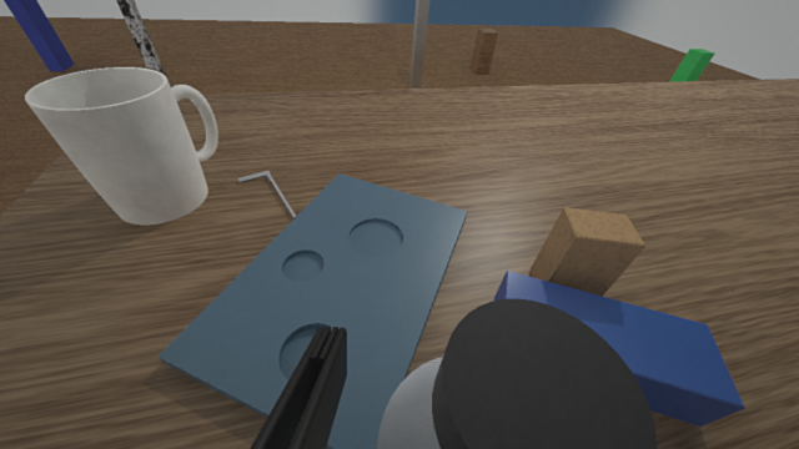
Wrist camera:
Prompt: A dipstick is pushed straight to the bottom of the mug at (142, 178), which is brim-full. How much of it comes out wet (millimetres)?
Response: 93 mm

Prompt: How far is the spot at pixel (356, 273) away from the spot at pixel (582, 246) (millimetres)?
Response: 146 mm

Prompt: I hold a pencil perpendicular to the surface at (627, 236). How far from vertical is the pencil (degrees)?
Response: 1°

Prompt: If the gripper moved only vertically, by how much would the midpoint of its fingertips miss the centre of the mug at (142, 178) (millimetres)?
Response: 243 mm

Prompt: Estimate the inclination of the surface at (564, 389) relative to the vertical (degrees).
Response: 90°

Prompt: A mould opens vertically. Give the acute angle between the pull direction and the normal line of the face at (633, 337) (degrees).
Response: 0°

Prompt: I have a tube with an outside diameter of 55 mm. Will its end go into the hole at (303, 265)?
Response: no

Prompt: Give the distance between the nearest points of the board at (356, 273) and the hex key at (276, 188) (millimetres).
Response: 4 mm

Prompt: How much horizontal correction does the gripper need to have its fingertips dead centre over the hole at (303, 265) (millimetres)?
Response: 94 mm

